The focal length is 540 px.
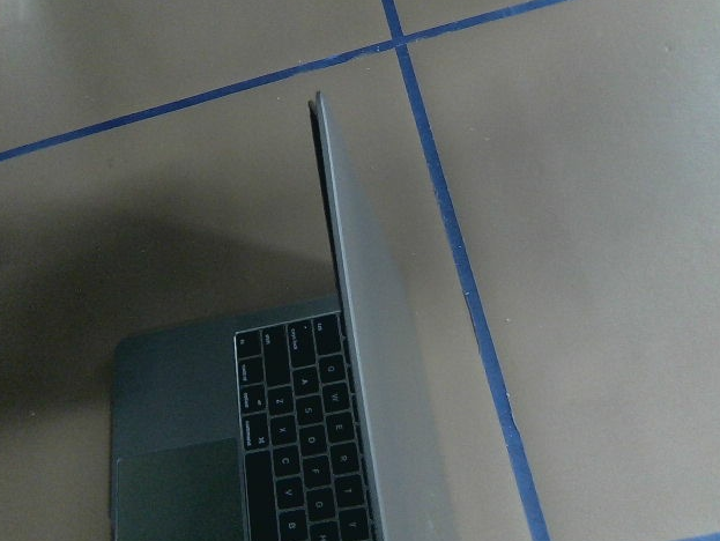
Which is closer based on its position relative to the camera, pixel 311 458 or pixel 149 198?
pixel 311 458

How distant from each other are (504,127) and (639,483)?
0.259 metres

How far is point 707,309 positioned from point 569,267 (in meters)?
0.086

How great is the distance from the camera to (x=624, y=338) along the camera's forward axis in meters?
0.338

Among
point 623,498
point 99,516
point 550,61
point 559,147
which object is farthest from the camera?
point 550,61

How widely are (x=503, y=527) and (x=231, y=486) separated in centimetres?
16.5

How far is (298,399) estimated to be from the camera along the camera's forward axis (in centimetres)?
34.3

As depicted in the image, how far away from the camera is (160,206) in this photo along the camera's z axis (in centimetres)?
43.0

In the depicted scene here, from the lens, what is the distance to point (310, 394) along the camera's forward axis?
1.126 feet

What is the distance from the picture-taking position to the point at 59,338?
15.69 inches

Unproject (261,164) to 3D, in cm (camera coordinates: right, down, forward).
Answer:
(-7.9, -8.5, 43.1)

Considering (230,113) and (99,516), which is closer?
(99,516)

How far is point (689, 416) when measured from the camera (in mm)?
316

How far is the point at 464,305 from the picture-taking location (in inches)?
14.24

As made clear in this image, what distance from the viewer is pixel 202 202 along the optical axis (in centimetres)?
42.5

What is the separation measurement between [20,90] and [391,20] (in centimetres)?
35.4

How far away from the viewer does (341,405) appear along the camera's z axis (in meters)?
0.335

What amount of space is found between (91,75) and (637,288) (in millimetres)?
494

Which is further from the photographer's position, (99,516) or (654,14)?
(654,14)

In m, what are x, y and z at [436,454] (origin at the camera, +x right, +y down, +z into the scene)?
(0.046, 0.110, 0.321)

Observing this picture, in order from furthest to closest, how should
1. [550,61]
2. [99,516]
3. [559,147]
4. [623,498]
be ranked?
[550,61] → [559,147] → [99,516] → [623,498]

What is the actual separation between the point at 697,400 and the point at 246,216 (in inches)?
12.83

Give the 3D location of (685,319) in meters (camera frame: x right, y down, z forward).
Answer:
(0.205, 0.031, 0.337)
